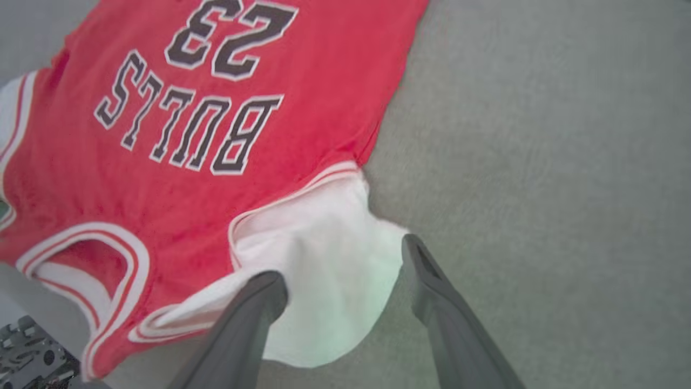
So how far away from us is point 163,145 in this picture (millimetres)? Somewhere near 204 millimetres.
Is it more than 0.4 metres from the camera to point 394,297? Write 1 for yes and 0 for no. 0
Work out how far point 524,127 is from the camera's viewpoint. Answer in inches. It's about 7.2 inches away.
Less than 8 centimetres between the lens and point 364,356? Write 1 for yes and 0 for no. 0
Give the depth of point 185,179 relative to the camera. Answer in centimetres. Roughly 19.4 centimetres.
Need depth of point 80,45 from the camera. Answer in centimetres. The camera is 23.6 centimetres from point 80,45.
